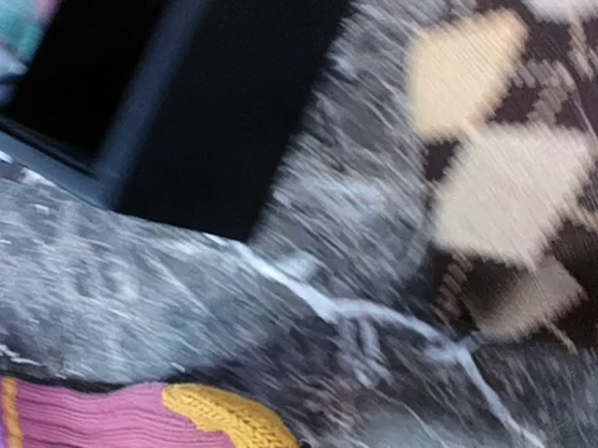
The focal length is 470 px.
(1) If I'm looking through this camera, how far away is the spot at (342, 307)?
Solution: 15.3 cm
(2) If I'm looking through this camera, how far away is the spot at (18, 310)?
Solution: 21.0 cm
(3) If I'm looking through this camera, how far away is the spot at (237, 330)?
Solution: 16.5 cm
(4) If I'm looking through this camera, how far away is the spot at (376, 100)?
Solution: 15.9 cm
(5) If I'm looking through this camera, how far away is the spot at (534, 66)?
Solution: 10.9 cm
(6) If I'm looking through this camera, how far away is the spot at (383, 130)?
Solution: 15.6 cm
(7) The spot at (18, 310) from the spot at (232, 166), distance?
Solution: 15.6 cm
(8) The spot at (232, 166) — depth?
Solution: 13.8 cm
